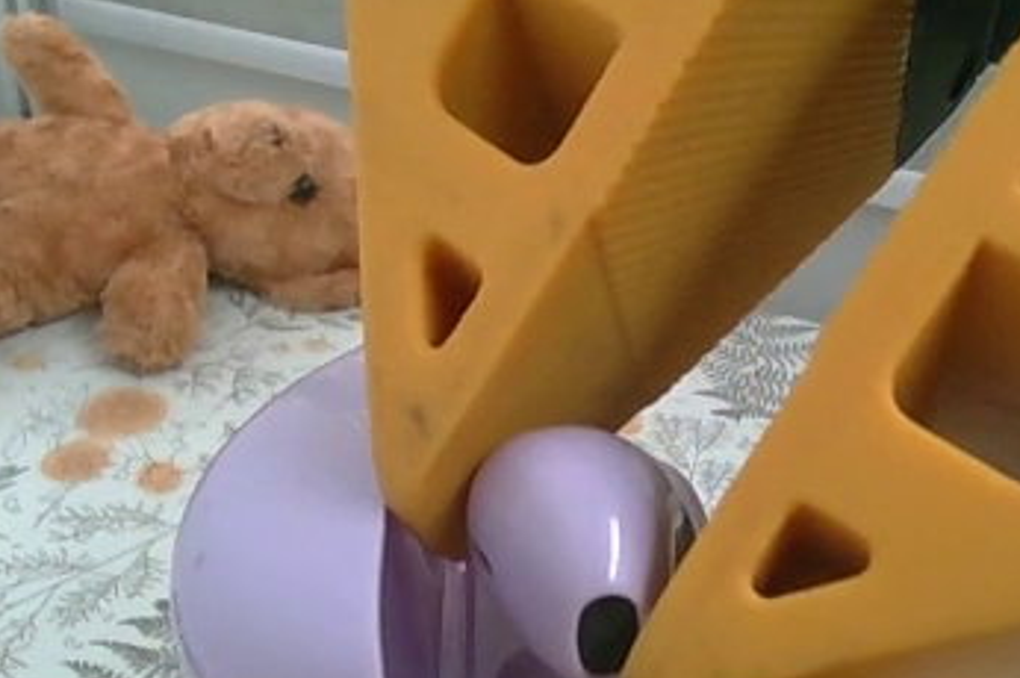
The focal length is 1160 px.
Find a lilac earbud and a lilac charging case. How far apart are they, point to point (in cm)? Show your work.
Lilac earbud: pixel (585, 523), depth ≈ 6.7 cm
Lilac charging case: pixel (375, 673), depth ≈ 6.6 cm
Gap in the image plane ≈ 1.4 cm
Depth gap = 6.7 - 6.6 = 0.1 cm
Distance = sqrt(gap in the image plane^2 + depth gap^2) = sqrt(1.4^2 + 0.1^2) = 1.4 cm
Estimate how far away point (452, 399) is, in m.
0.07
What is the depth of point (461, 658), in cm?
8.1
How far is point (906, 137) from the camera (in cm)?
11.3
